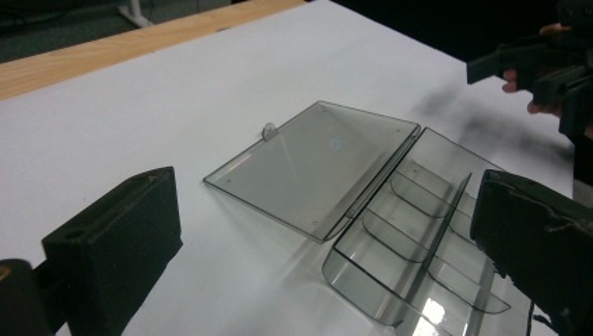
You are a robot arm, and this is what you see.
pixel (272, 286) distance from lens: 9in
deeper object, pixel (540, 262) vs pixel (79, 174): pixel (79, 174)
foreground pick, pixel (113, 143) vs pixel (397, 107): pixel (113, 143)
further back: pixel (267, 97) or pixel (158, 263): pixel (267, 97)
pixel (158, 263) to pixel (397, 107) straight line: 15in
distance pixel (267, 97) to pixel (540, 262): 13in
